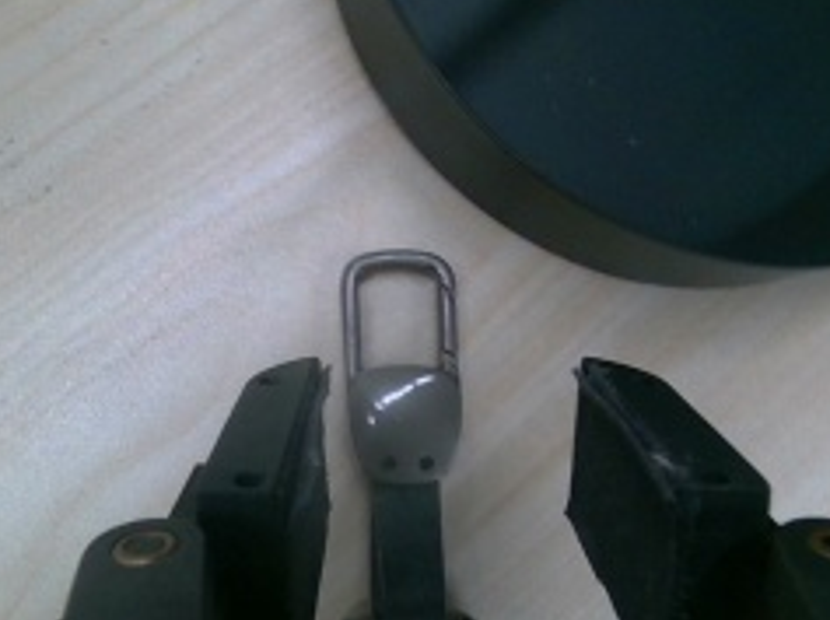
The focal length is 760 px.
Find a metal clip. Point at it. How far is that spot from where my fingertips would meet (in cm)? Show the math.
Where the fingertips would meet: pixel (443, 422), depth ≈ 11.4 cm
Metal clip: pixel (400, 397), depth ≈ 13.4 cm
Forward = object depth - fingertip depth = 13.4 - 11.4 = 2.0 cm
Right of the fingertips ≈ -0.6 cm
Down from the fingertips ≈ -0.3 cm
Distance = sqrt(forward^2 + right^2 + down^2) = sqrt(2.0^2 + (-0.6)^2 + (-0.3)^2) = 2.1 cm
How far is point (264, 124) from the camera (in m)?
0.143
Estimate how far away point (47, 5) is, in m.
0.139
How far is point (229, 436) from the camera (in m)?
0.083
